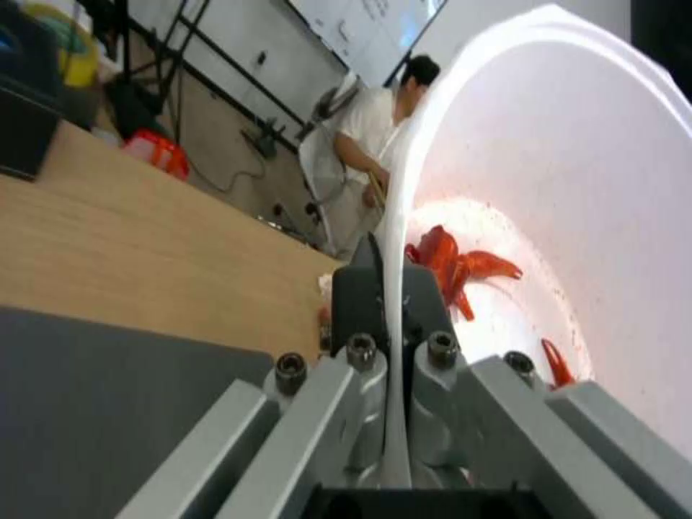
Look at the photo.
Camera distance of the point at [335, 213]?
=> The camera is 2.11 m from the point at [335, 213].
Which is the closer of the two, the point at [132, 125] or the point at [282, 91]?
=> The point at [132, 125] is in front.
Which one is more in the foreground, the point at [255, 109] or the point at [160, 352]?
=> The point at [160, 352], by the look of it.
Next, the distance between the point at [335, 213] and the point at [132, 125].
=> Just about 1.10 m.
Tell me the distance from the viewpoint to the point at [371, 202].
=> Depth: 2.00 m.
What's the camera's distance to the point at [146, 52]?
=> 2.34 m.
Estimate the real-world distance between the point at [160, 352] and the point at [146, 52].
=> About 2.45 m.
